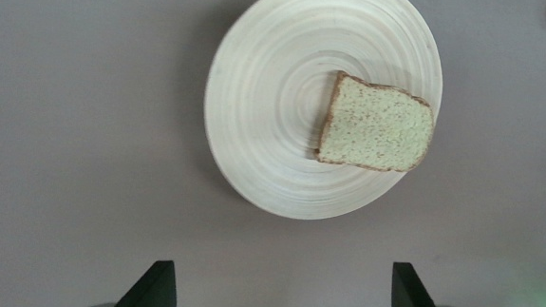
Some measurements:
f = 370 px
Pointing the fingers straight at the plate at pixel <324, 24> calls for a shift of 30mm right and 177mm up.
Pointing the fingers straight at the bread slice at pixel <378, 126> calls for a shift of 102mm right and 58mm up.
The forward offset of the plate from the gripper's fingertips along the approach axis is 274mm.
